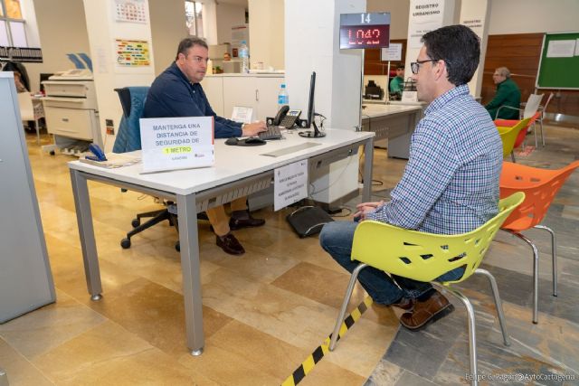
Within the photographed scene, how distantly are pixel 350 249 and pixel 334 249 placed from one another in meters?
0.08

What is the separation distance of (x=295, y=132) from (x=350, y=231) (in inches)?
49.9

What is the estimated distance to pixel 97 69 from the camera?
407 cm

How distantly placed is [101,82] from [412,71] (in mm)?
3685

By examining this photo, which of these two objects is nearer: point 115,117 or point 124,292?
point 124,292

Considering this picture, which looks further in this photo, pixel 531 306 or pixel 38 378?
pixel 531 306

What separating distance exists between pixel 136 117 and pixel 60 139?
152 inches

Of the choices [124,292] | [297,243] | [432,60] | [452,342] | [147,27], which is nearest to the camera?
[432,60]

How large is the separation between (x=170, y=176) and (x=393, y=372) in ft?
3.80

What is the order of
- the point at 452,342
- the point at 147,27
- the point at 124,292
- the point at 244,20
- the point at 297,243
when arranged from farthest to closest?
the point at 244,20, the point at 147,27, the point at 297,243, the point at 124,292, the point at 452,342

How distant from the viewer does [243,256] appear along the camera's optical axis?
2.48m

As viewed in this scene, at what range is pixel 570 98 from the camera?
8672 mm

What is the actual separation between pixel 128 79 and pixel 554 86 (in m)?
9.12

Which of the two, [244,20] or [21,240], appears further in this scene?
[244,20]

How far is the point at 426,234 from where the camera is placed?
3.90 ft

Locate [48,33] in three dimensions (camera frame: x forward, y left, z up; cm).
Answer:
(769, 478, 316)

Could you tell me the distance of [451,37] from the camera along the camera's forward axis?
1283 millimetres

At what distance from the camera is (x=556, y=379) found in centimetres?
148

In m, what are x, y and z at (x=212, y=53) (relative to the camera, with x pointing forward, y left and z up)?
(7.23, 1.44, 2.60)

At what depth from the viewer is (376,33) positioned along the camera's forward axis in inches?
106

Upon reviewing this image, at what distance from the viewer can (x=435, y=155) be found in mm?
1200

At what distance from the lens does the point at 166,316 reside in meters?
1.86

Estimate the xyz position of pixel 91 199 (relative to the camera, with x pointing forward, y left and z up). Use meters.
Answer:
(3.54, 1.80, -0.06)
